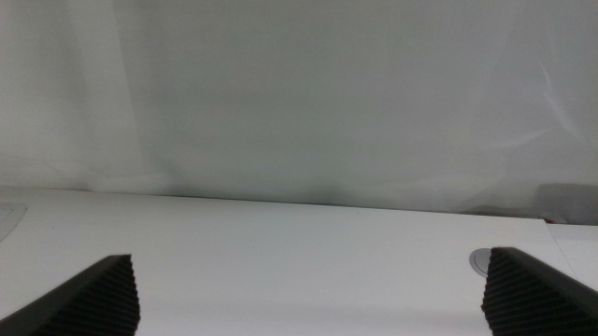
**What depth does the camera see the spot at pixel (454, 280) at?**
Close to 51.7 cm.

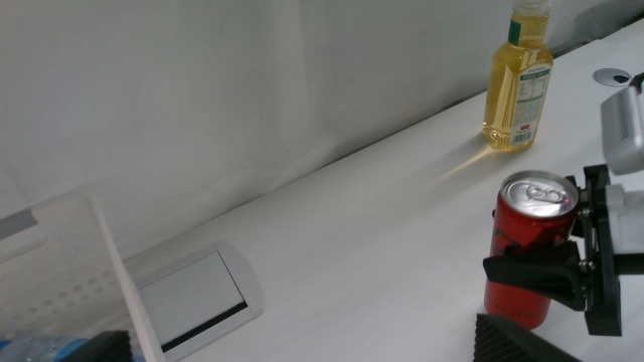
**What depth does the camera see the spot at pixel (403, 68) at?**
Close to 59.5 cm.

